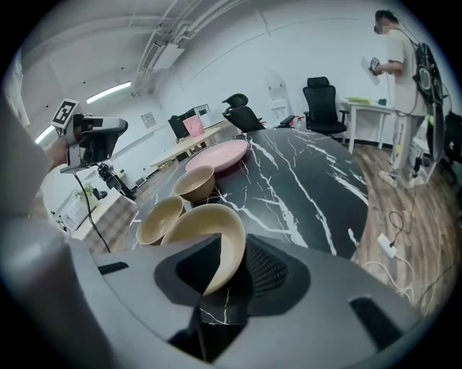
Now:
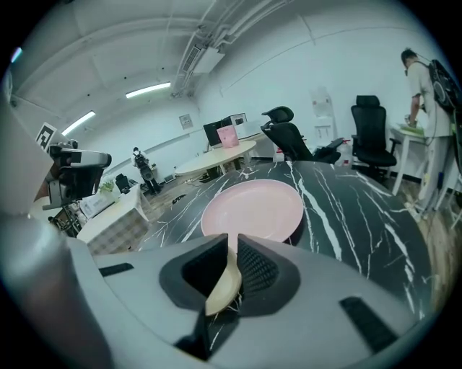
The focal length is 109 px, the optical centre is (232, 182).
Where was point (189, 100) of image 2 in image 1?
[150, 98]
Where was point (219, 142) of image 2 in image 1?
[186, 134]
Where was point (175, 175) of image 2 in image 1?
[145, 177]
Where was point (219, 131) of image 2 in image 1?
[185, 122]
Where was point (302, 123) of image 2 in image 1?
[259, 107]
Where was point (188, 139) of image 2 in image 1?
[152, 138]
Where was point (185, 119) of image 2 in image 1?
[148, 118]
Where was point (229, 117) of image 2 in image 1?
[193, 109]
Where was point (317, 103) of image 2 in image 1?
[273, 88]
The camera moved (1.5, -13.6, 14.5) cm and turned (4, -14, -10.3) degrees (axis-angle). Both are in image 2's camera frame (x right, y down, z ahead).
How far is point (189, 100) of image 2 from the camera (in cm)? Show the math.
Match in image 1: (150, 98)
Lens distortion: too large to triangulate
Estimated depth ≈ 369.9 cm
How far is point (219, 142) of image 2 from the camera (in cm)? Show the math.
Match in image 1: (186, 134)
Lens distortion: small
With the camera's turn undone = (186, 134) rotated by (-4, 14, 10.3) degrees = (223, 141)
Disparity in x = 223 − 219 = 4 px, too small to triangulate
Estimated depth ≈ 228.6 cm
